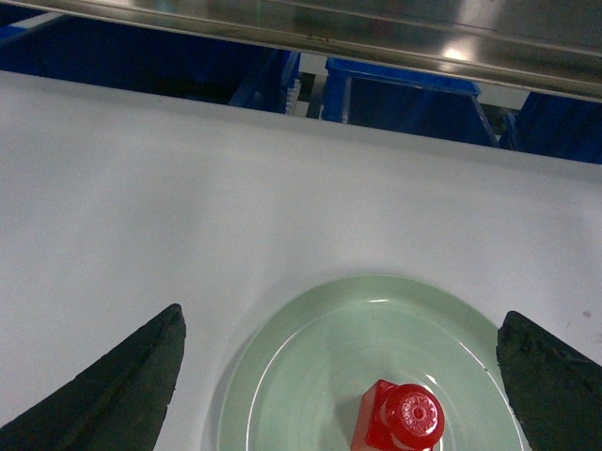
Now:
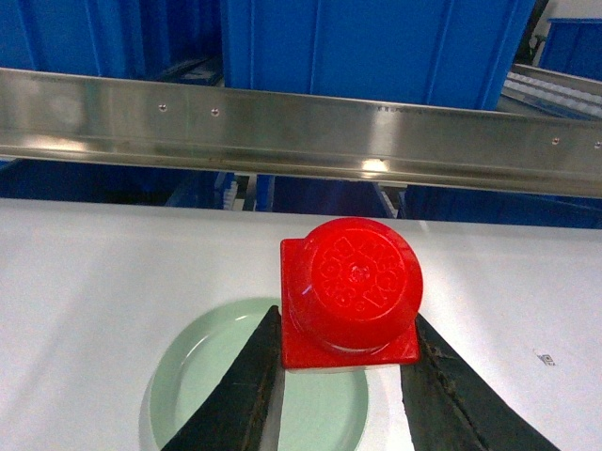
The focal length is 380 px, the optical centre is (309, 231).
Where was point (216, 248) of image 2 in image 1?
[307, 178]
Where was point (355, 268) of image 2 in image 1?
moved
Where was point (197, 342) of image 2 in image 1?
[285, 335]
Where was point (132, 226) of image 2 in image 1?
[187, 131]
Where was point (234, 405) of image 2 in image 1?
on the gripper
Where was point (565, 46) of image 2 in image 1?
out of view
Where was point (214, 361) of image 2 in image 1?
[312, 370]
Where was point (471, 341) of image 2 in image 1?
out of view
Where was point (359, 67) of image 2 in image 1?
out of view
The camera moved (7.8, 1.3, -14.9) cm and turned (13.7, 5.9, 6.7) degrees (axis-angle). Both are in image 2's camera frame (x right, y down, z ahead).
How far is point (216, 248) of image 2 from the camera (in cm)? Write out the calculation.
In image 1: (307, 178)
Lens distortion: small
Without the rotation = (307, 178) rotated by (-13.7, -5.9, -6.7) degrees = (267, 272)
Shift in x = 267 - 216 = 51 px
Pixels from centre = 267 - 309 = -42 px
Depth = (focal length · move right - pixels from centre · move ahead) / shift = (380 · 7.8 - (-42) · (-14.9)) / 51 = (2964 - 625.8) / 51 = 2338.2 / 51 = 45.8 cm
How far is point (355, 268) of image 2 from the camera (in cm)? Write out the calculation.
In image 1: it moved, so can't triangulate
Depth by eye ≈ 7.6 cm
